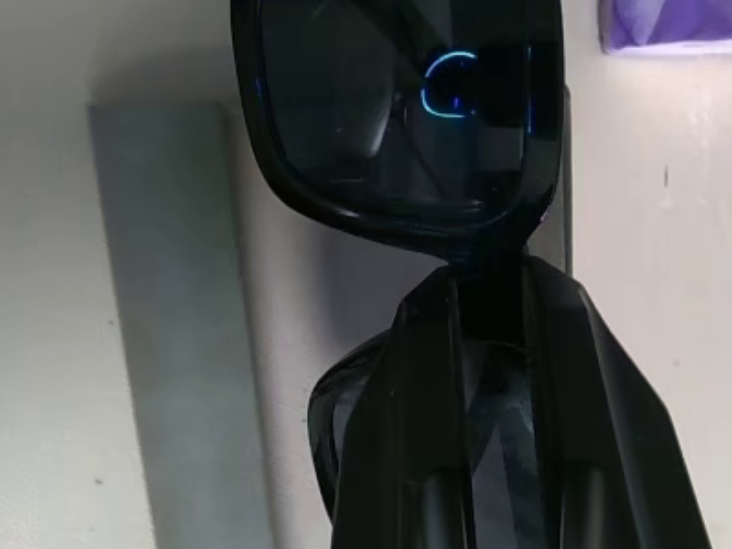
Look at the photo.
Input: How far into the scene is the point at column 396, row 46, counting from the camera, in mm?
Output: Approx. 111 mm
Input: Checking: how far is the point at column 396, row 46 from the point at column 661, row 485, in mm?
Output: Approx. 73 mm
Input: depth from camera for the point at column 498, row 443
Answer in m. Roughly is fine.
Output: Approx. 0.12 m
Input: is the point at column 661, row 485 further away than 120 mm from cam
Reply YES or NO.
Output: NO
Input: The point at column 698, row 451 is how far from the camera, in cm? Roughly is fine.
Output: Approx. 25 cm
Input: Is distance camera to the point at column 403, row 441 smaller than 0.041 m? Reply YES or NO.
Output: NO
